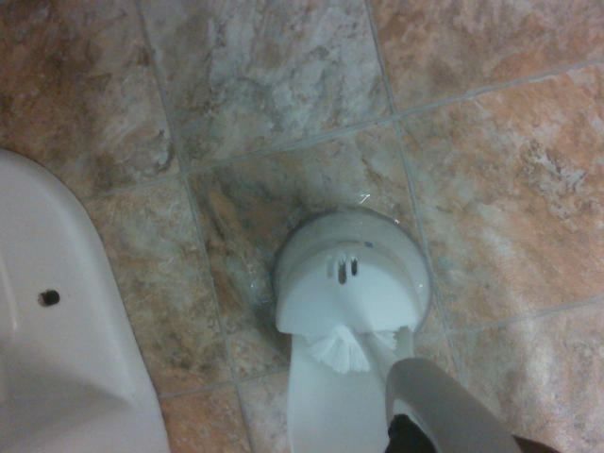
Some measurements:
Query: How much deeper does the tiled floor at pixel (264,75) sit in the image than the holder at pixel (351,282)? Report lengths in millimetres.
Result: Approximately 180 millimeters
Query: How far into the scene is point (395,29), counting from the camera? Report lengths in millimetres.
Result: Approximately 505 millimeters
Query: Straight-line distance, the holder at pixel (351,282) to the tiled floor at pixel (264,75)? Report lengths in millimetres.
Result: Approximately 255 millimeters
